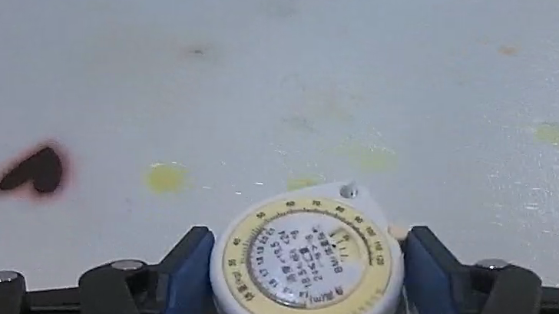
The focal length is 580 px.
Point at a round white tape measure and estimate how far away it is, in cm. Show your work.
Pixel: (309, 284)
Endpoints: (217, 309), (400, 251)
Apparent size = √((400 − 217)² + (309 − 251)²) = 192 px
Actual size ≈ 4.9 cm
Depth = focal length × actual size / apparent size = 580 × 4.9 / 192 = 14.8 cm
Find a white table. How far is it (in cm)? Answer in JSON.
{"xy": [389, 46], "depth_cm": 26.8}
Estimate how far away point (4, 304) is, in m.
0.081
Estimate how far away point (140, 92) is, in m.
0.240
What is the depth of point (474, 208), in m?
0.192
